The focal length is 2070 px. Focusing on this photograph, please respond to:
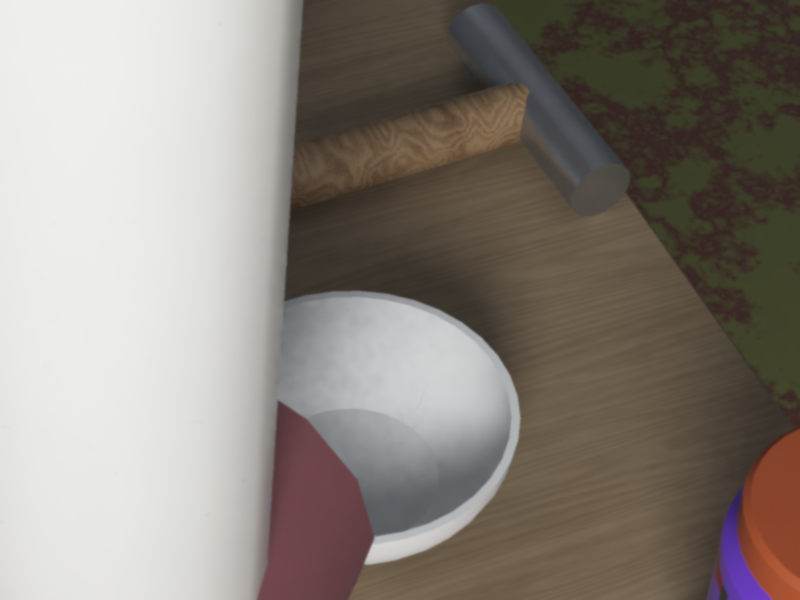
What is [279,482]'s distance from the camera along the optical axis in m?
0.512

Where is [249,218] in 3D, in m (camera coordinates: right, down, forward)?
(-0.028, -0.015, 0.385)

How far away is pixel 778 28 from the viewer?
7.919ft

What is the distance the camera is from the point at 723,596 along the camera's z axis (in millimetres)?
590

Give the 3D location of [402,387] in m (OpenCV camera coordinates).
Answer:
(0.001, 0.031, 0.744)

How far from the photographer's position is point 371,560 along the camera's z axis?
671mm

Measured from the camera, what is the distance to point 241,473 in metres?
0.443

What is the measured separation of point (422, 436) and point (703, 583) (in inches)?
4.41

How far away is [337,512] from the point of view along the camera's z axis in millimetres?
525

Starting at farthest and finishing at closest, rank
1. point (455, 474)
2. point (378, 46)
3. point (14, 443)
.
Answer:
point (378, 46) → point (455, 474) → point (14, 443)

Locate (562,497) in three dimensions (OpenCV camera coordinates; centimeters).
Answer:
(5.7, 6.9, 72.5)

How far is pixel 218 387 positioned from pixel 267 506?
0.074 meters

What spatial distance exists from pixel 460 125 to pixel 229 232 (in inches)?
17.79

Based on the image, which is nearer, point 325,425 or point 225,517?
point 225,517

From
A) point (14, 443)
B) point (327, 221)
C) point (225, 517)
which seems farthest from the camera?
point (327, 221)

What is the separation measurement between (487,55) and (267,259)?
0.471 meters

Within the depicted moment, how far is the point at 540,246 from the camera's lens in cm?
81.2

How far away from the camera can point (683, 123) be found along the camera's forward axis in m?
2.291

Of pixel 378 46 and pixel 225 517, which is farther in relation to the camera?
pixel 378 46

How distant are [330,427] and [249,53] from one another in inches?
15.54

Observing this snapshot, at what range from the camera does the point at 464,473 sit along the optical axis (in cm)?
71.8

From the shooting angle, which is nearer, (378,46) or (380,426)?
(380,426)

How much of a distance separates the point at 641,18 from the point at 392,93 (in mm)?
1590
